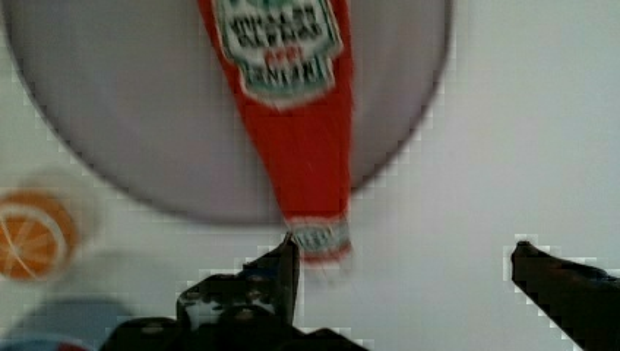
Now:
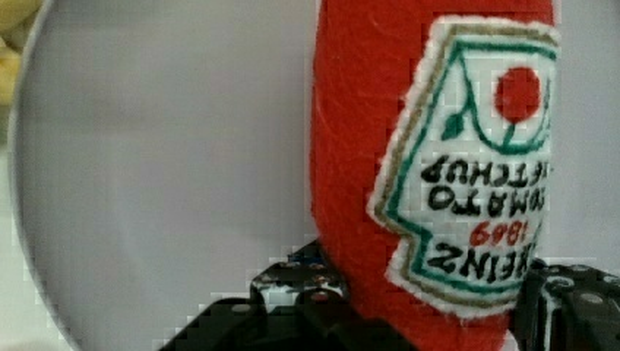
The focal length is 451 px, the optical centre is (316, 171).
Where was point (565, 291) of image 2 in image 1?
on the gripper
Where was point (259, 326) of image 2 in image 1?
on the gripper
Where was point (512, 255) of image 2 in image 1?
moved
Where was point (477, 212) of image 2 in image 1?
moved
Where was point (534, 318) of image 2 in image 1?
on the gripper
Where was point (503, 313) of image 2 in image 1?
moved
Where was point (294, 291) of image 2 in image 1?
on the gripper
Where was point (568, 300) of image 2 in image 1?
on the gripper
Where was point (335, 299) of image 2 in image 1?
on the gripper
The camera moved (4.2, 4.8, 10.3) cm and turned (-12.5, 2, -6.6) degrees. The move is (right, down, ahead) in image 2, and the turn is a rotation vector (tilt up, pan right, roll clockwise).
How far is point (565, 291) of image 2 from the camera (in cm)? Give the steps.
Match in image 1: it moves with the camera, so can't triangulate
Estimated depth ≈ 11.8 cm
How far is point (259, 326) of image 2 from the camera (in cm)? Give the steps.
Match in image 1: it moves with the camera, so can't triangulate
Estimated depth ≈ 10.2 cm
